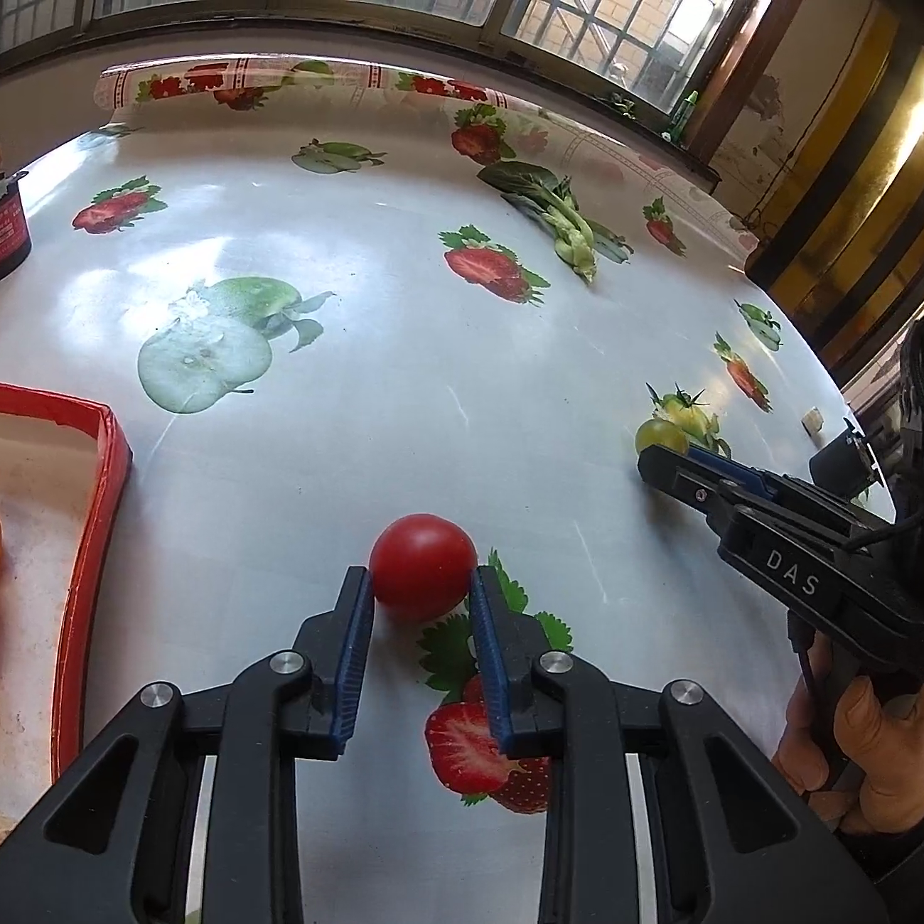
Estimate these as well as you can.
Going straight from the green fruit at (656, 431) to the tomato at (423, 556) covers 140 mm.
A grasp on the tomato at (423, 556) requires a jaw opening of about 32 mm.
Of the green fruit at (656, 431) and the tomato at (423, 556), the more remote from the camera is the green fruit.
